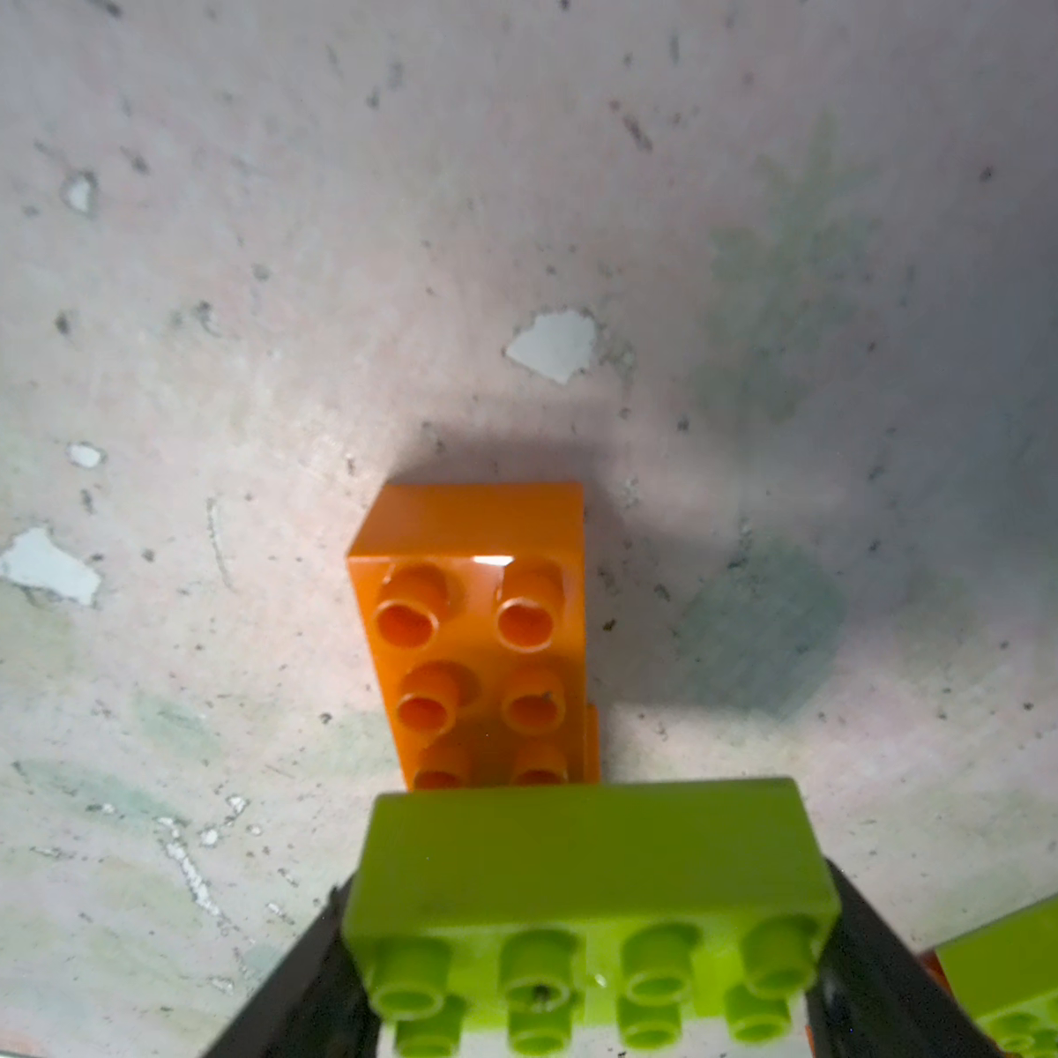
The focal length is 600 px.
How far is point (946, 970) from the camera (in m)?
0.171
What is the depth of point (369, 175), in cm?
7.4
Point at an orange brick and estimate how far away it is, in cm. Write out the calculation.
Position in the image: (465, 563)
Endpoints: (369, 640), (584, 627)
Apparent size = sqrt((584 - 369)^2 + (640 - 627)^2) = 215 px
True size ≈ 2.9 cm
Distance from the camera = focal length * true size / apparent size = 600 * 2.9 / 215 = 8.1 cm
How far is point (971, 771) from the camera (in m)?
0.134
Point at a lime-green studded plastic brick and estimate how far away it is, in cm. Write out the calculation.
Position in the image: (547, 909)
Endpoints: (343, 928), (839, 909)
Apparent size = sqrt((839 - 343)^2 + (928 - 909)^2) = 496 px
True size ≈ 5.9 cm
Distance from the camera = focal length * true size / apparent size = 600 * 5.9 / 496 = 7.1 cm
